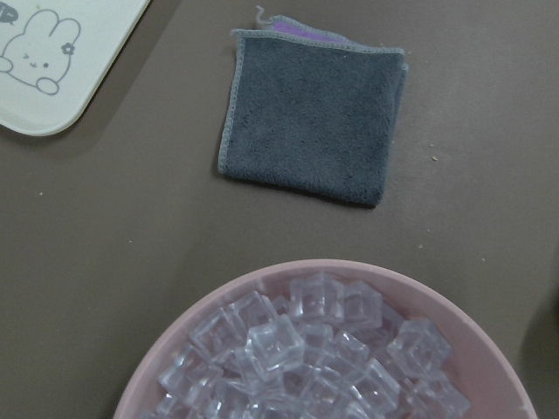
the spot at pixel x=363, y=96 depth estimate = 30 cm.
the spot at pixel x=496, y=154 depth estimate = 31 cm.
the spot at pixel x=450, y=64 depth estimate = 32 cm.
